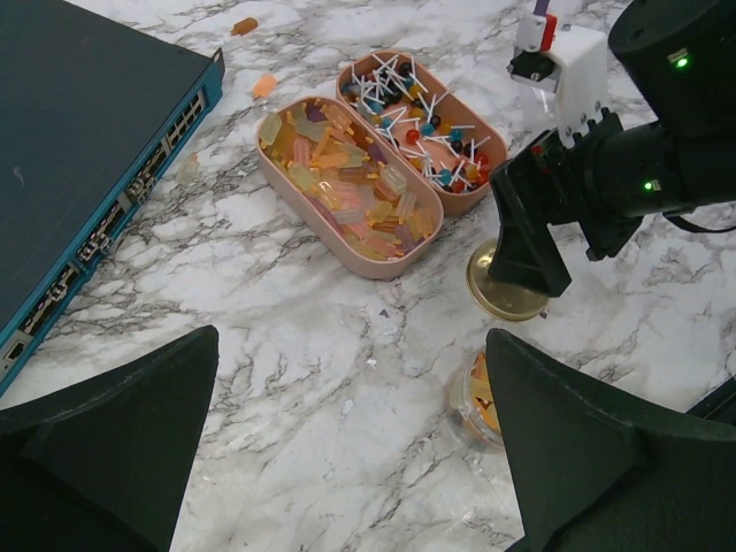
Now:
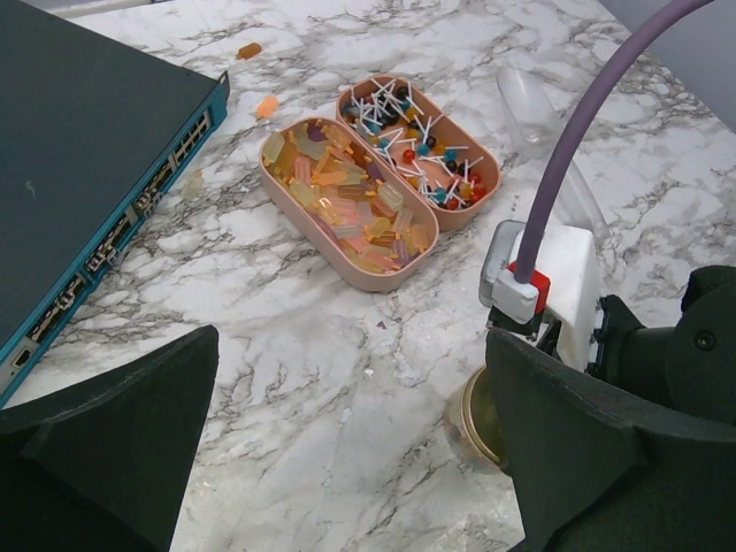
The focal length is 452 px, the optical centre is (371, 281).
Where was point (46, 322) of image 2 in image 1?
[39, 314]
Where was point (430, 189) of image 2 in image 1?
[435, 171]
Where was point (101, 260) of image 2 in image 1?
[94, 249]
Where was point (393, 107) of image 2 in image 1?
[396, 84]
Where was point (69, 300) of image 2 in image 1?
[62, 291]
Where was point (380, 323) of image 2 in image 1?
[382, 312]
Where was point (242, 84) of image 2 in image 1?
[237, 62]
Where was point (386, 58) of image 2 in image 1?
[389, 32]
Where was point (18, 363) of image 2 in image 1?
[12, 357]
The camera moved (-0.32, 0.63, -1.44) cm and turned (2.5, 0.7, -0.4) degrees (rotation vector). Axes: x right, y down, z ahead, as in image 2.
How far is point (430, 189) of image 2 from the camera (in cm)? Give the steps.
In image 1: (435, 171)
Lens distortion: small
Corrected for the turn = (435, 171) rotated by (-2.5, -0.7, 0.4) degrees = (429, 192)
Disparity in y = 192 - 189 = 3 px, too small to triangulate
Depth: about 47.7 cm
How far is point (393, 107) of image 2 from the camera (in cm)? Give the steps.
In image 1: (396, 84)
Lens distortion: small
Corrected for the turn = (396, 84) rotated by (-2.5, -0.7, 0.4) degrees = (391, 107)
Disparity in x = 391 - 393 = -2 px, too small to triangulate
Depth: about 50.3 cm
